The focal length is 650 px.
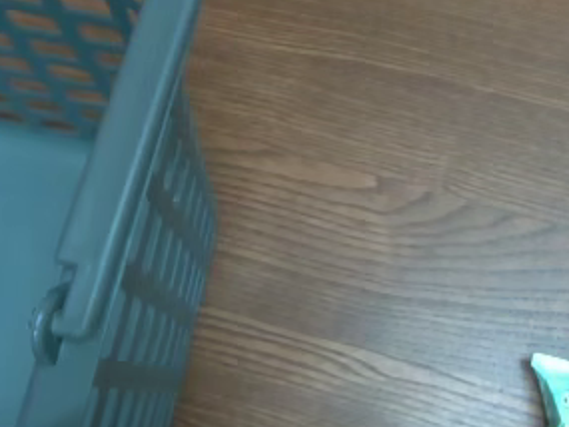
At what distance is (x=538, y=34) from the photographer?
49.4 centimetres

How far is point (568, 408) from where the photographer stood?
1.282ft

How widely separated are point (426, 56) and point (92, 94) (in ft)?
0.800

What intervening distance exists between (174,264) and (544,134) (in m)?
0.296

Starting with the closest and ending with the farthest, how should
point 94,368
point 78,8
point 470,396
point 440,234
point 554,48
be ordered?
point 94,368 → point 78,8 → point 470,396 → point 440,234 → point 554,48

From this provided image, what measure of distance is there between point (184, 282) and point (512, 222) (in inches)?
9.33

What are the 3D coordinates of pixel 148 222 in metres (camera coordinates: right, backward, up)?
(-0.053, -0.266, -0.004)

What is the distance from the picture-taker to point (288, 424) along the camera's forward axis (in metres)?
0.430

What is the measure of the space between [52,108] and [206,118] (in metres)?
0.106

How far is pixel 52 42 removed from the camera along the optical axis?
378 mm

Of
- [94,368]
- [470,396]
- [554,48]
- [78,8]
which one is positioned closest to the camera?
[94,368]

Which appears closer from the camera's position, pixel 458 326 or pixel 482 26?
pixel 458 326

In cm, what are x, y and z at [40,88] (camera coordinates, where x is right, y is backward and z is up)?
(-15.0, -43.1, 7.7)

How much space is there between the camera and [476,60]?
493mm

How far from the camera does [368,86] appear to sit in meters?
0.496

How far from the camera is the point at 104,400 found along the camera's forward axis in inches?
9.96

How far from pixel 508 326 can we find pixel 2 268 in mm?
352

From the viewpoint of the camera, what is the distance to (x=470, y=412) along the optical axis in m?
0.418

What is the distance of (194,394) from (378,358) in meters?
0.126

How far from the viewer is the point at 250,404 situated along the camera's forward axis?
0.436 meters

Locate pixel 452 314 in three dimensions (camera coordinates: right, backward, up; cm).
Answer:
(11.7, -43.8, -7.0)

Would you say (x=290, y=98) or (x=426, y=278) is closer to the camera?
(x=426, y=278)

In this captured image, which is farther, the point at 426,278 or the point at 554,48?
the point at 554,48
